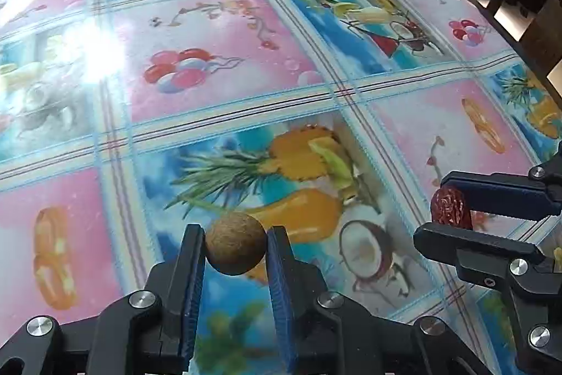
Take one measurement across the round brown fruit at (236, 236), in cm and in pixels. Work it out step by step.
Actual size: about 2.4 cm
Endpoints: (236, 210), (236, 275)
Apparent size = 275 - 210 = 65 px
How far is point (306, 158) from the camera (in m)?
0.187
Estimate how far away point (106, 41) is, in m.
0.228
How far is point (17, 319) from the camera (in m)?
0.127
